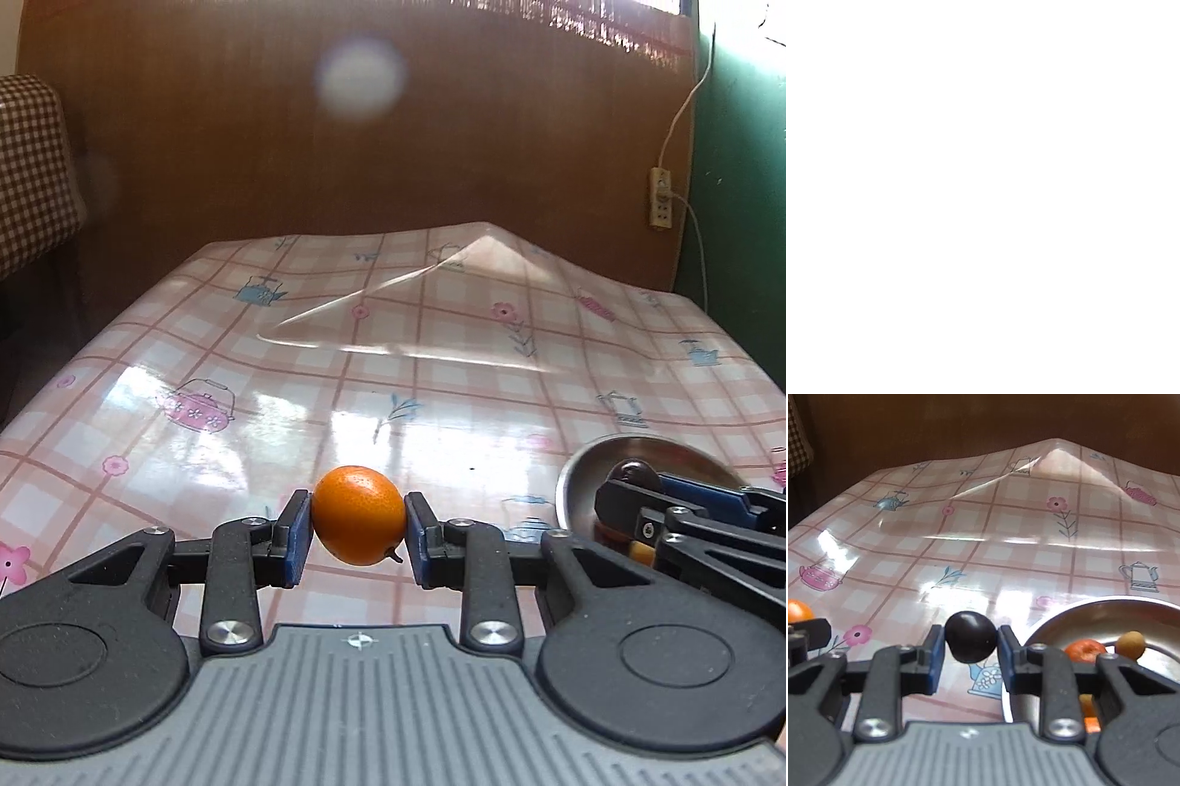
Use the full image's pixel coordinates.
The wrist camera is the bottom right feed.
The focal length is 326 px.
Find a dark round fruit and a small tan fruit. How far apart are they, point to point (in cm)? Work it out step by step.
Dark round fruit: at (971, 636), depth ~ 13.2 cm
Small tan fruit: at (1131, 645), depth ~ 21.6 cm
Gap in the image plane ~ 12.3 cm
Depth gap = 21.6 - 13.2 = 8.4 cm
Total distance = sqrt(gap in the image plane**2 + depth gap**2) = sqrt(12.3**2 + 8.4**2) = 14.9 cm
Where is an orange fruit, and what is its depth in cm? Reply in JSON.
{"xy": [1085, 649], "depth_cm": 20.8}
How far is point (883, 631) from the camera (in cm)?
28.6
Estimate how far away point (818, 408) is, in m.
0.971
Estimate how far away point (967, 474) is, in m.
0.531
